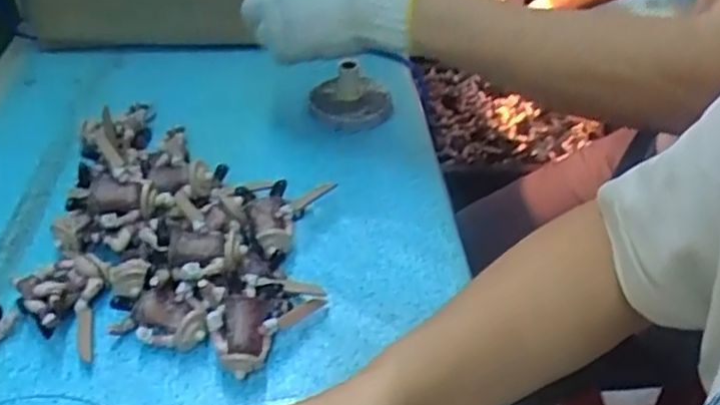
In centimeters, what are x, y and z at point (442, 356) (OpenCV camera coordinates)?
(4.1, 7.7, 33.7)

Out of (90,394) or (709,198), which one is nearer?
(709,198)

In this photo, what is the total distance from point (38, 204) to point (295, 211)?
211mm

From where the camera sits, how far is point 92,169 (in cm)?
49.2

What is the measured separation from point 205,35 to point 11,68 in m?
0.197

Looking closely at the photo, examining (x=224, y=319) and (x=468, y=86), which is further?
(x=468, y=86)

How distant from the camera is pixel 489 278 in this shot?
390 millimetres

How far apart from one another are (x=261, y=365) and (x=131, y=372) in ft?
0.266

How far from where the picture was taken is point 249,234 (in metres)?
0.483

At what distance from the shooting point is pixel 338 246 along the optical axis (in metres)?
0.506

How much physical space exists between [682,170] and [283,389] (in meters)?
0.255

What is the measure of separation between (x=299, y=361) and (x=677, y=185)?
24.3 centimetres

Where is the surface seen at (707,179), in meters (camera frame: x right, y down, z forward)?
(0.160, -0.010, 0.311)

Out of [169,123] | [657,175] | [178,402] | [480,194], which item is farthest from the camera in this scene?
[480,194]

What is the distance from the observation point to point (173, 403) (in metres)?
0.402

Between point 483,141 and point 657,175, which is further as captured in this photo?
point 483,141

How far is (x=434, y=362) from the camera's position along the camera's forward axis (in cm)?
33.0

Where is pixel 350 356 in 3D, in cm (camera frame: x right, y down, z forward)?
(-0.6, 9.8, 43.0)

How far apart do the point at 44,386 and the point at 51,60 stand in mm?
405

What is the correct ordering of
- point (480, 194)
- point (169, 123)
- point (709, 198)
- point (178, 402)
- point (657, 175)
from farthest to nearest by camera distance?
point (480, 194) > point (169, 123) > point (178, 402) > point (657, 175) > point (709, 198)

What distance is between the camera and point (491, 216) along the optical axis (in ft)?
2.792

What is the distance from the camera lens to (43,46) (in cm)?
70.4

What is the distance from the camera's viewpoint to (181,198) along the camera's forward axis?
1.621ft
